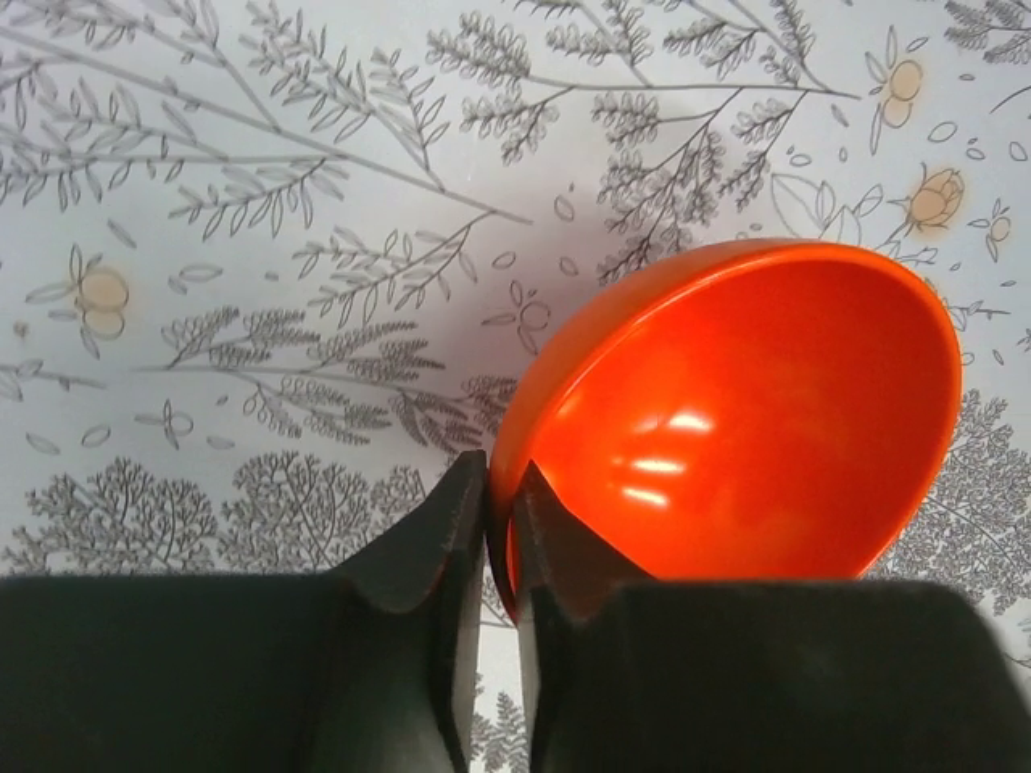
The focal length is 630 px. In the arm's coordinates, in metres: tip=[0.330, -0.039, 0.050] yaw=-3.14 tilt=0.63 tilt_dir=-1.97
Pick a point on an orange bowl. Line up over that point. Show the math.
Orange bowl: at (743, 411)
Spot straight below the gripper: (466, 422)
Offset right in the image ≈ 0.066 m
Offset up in the image ≈ 0.008 m
Image right, in the arm's axes = (cos(yaw), sin(yaw)) = (cos(-3.14), sin(-3.14)) = (-1.000, -0.002)
Image up, in the arm's axes = (-sin(yaw), cos(yaw)) = (0.002, -1.000)
Move = offset right * image right + offset up * image up = 0.066 * (-1.000, -0.002) + 0.008 * (0.002, -1.000) = (-0.066, -0.008) m
Goal = tip + move = (0.330, -0.039) + (-0.066, -0.008) = (0.264, -0.047) m
Length of the move = sqrt((-0.066)^2 + (-0.008)^2) = 0.066 m
Lined up before the move (within 0.02 m)? 0.066 >= 0.02, so no
